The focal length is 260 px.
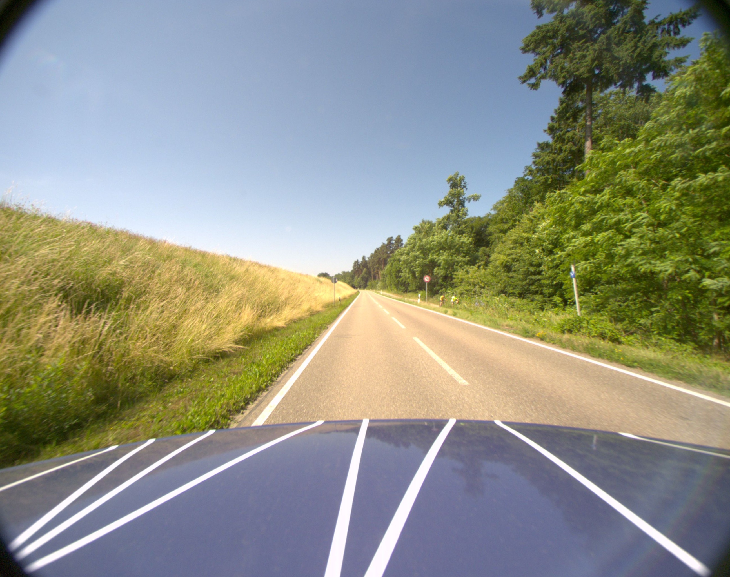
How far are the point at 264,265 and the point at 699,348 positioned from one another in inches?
1122

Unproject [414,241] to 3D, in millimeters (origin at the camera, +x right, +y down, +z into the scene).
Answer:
(7474, -7746, 39962)

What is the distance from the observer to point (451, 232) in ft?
136

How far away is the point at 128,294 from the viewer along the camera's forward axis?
272 inches

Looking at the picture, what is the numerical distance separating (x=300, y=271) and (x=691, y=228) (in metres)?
38.4

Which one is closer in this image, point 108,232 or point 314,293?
point 108,232

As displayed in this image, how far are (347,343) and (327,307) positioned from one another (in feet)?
54.4

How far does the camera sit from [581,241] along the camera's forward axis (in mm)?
8479

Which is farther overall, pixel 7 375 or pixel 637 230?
pixel 637 230

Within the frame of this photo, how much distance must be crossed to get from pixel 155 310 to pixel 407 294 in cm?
5749

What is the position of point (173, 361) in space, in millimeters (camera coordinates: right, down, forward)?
(-3772, 1358, 5010)

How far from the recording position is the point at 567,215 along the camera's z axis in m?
10.1

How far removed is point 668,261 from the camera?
6.71 meters

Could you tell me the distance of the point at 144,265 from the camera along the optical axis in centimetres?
897

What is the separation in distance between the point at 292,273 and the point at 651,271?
1163 inches

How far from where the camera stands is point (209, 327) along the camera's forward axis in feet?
22.6

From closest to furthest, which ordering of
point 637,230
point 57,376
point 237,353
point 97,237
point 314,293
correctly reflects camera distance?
point 57,376, point 237,353, point 637,230, point 97,237, point 314,293

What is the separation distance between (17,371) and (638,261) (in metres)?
12.6

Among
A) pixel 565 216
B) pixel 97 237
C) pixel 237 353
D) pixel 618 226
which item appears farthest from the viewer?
pixel 565 216

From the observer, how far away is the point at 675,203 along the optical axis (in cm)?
687

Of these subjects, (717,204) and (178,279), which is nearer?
(717,204)

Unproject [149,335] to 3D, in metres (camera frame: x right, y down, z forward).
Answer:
(-4.91, 1.00, 5.79)

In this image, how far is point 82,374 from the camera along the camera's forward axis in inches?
138
